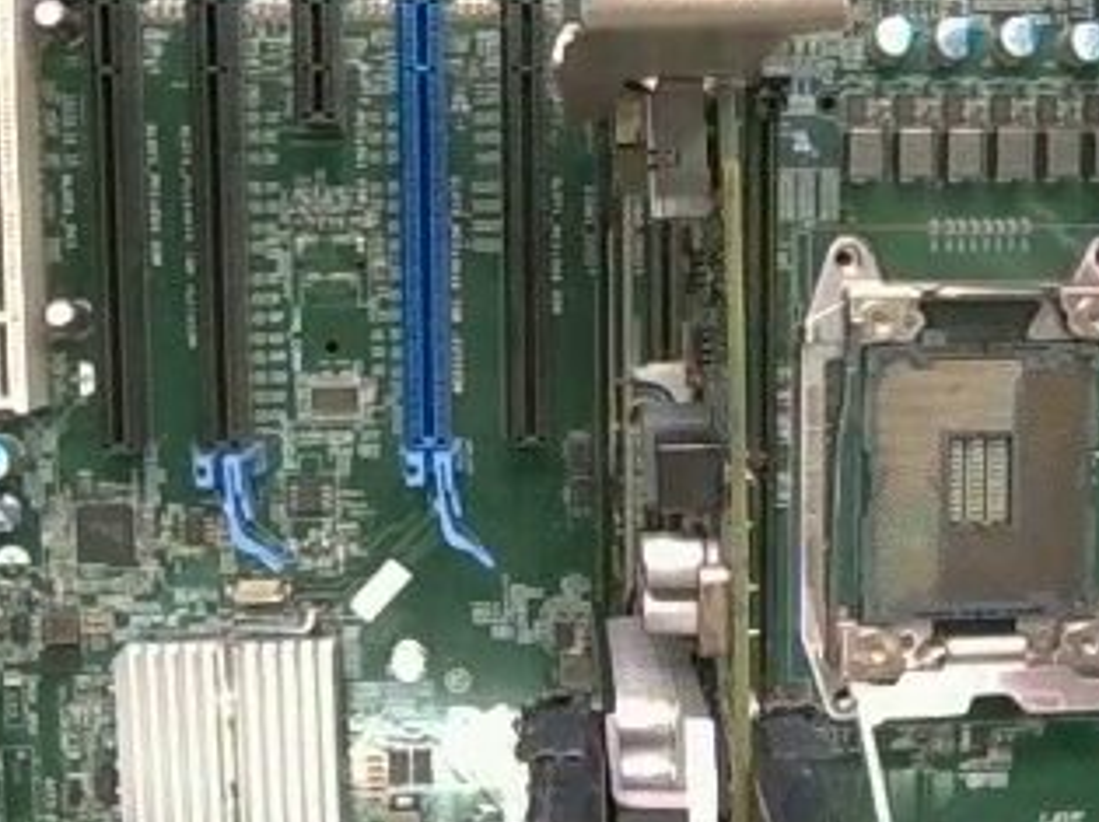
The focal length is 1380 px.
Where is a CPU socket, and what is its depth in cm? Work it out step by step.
Pixel: (974, 480)
Edges: (970, 709), (976, 286)
Size in pixels = √((976 − 970)² + (709 − 286)²) = 423 px
True size ≈ 8.8 cm
Distance from the camera = focal length × true size / size in pixels = 1380 × 8.8 / 423 = 28.7 cm
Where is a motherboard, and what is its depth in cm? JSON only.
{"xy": [281, 501], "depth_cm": 28.3}
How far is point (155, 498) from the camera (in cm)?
28.1
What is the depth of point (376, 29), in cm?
27.7
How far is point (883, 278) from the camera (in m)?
0.289
